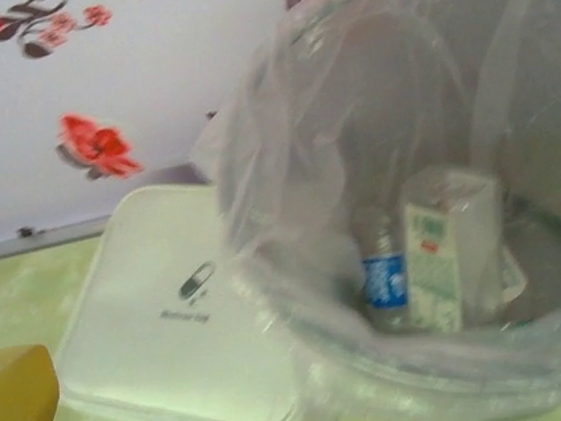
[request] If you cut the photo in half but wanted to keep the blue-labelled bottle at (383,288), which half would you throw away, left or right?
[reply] Left.
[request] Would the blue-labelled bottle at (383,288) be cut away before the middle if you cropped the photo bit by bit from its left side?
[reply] No.
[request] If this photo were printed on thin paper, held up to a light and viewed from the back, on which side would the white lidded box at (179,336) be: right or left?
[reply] Right.
